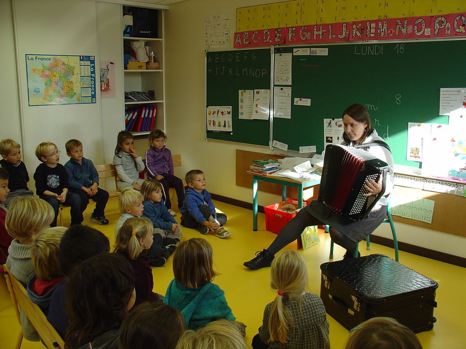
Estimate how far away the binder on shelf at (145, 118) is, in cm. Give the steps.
Edge pixels: (147, 106), (144, 131)
Actual size ≈ 35.0 cm
Size in pixels = √((147 - 144)² + (131 - 106)²) = 25 px
Focal length ≈ 450 px
Distance = focal length × actual size / size in pixels = 450 × 35.0 / 25 = 630.0 cm
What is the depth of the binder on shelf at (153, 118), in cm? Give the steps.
Edge pixels: (155, 105), (151, 130)
Actual size ≈ 34.4 cm
Size in pixels = √((155 - 151)² + (130 - 105)²) = 25 px
Distance = focal length × actual size / size in pixels = 450 × 34.4 / 25 = 619.2 cm
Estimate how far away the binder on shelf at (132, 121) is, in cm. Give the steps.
Edge pixels: (132, 109), (130, 131)
Actual size ≈ 29.0 cm
Size in pixels = √((132 - 130)² + (131 - 109)²) = 22 px
Distance = focal length × actual size / size in pixels = 450 × 29.0 / 22 = 593.2 cm
